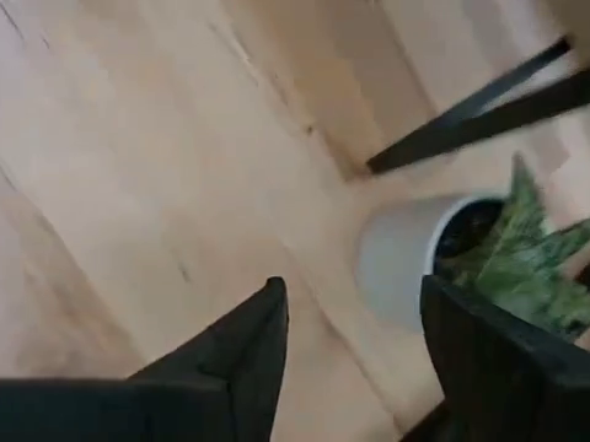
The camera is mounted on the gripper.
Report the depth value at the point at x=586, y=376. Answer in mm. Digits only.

54

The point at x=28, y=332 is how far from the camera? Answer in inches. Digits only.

7.3

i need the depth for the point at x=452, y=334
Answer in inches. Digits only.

3.3

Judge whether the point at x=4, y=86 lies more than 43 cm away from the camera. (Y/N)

N

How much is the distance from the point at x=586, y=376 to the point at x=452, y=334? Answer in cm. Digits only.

3.1

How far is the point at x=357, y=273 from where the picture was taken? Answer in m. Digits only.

0.228

